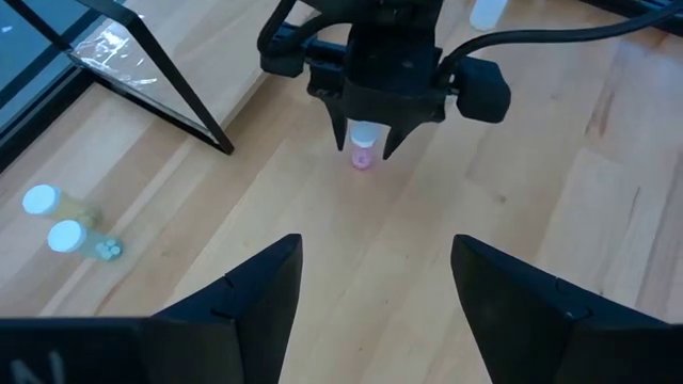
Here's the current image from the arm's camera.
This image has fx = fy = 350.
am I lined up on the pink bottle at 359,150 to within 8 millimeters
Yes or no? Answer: No
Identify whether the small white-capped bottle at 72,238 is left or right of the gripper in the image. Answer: Left, no doubt.
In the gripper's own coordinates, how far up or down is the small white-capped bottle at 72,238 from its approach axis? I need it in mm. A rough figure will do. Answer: Go 74 millimeters down.
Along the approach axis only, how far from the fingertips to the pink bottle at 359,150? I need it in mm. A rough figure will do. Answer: That'd be 233 millimeters.
